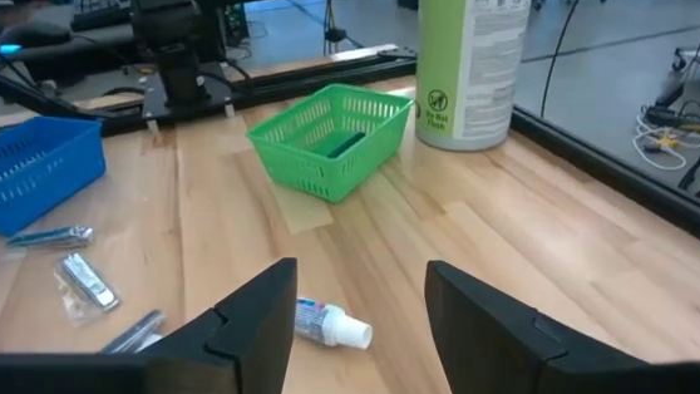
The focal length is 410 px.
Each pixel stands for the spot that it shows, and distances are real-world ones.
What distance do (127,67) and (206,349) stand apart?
0.898 metres

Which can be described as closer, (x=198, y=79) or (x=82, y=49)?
(x=198, y=79)

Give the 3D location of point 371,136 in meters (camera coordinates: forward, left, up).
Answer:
(0.383, -0.020, 0.057)

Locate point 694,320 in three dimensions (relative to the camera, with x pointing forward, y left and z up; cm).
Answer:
(26.6, -21.8, -7.9)

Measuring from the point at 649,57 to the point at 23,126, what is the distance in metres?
3.733

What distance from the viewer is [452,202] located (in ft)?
1.250

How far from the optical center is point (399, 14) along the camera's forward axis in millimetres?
4241

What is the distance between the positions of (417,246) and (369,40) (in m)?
3.464

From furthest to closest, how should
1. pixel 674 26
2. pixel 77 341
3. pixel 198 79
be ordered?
pixel 674 26 > pixel 198 79 > pixel 77 341

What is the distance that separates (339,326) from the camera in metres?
0.249

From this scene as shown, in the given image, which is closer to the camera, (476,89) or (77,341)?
(77,341)

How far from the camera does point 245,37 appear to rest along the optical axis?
3835 millimetres

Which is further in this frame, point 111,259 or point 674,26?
point 674,26

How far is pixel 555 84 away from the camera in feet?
9.200

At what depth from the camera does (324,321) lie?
0.251 m

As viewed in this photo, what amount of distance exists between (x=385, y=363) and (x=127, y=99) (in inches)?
23.72

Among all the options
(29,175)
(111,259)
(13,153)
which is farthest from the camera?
(13,153)

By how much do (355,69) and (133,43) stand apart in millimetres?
463

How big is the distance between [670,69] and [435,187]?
10.796 feet

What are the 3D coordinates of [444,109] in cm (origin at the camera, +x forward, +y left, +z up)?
(43.4, -9.8, 9.1)

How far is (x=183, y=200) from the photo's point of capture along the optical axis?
0.410 metres

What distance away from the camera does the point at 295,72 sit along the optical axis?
0.662 metres

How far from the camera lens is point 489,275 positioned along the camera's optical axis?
30.4 centimetres
